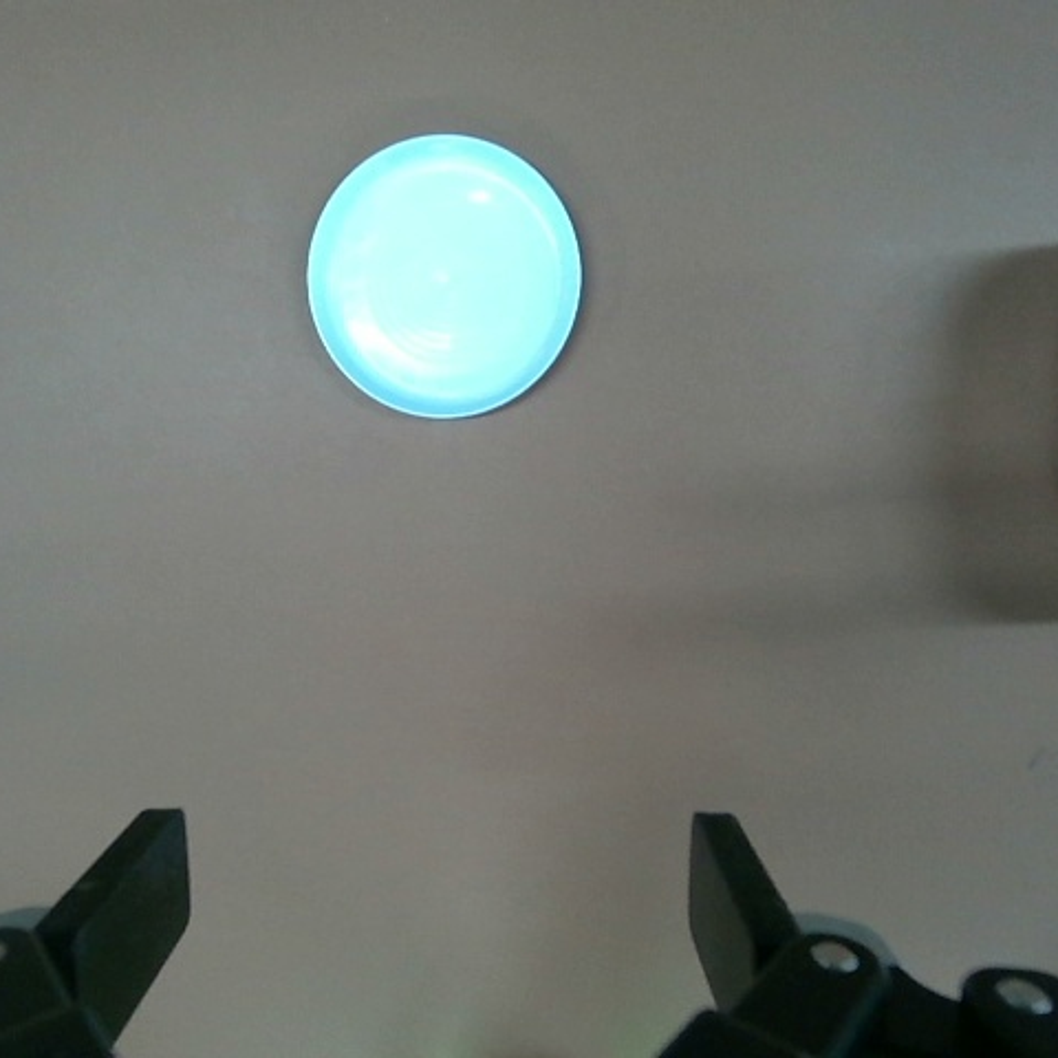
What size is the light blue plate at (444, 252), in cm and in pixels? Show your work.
Real size ≈ 18.6 cm
Edge pixels: (445, 135), (445, 417)
Apparent size = 417 - 135 = 282 px
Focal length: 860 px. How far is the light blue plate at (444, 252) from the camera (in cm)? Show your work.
Distance = focal length * real size / apparent size = 860 * 18.6 / 282 = 56.7 cm
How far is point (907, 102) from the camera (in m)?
0.555
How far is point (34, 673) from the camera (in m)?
0.657
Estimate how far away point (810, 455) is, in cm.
59.4
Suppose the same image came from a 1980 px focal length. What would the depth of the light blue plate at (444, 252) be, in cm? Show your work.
Distance = focal length * real size / apparent size = 1980 * 18.6 / 282 = 130.6 cm
